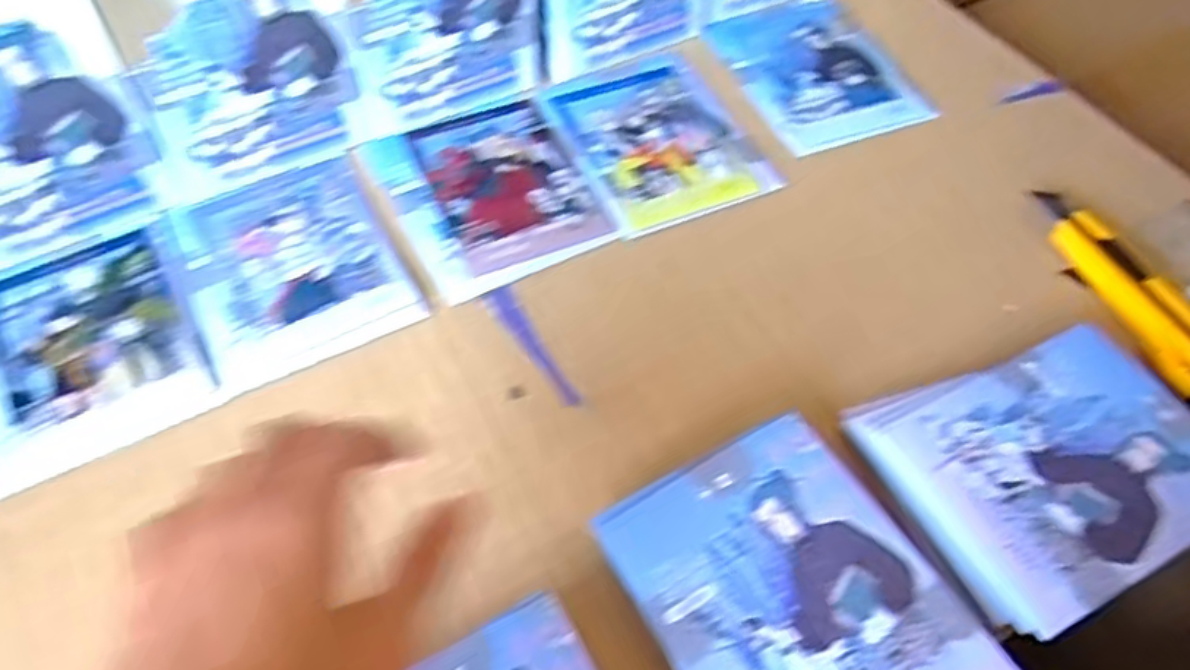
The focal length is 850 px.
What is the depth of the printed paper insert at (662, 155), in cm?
55.1
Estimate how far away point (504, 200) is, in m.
0.517
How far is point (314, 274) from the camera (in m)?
0.480
